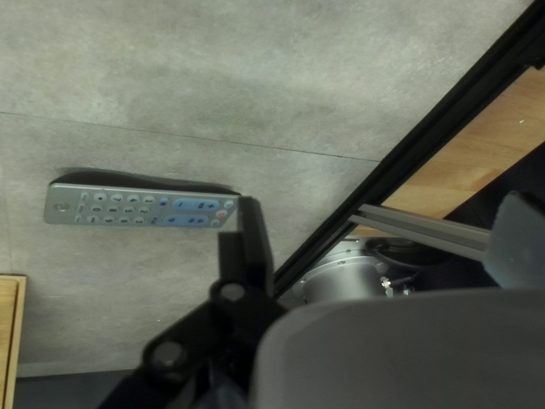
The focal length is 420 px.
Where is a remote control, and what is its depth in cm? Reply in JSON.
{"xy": [94, 198], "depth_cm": 30.4}
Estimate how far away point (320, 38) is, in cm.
25.3
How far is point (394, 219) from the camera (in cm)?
35.4
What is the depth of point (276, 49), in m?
0.255
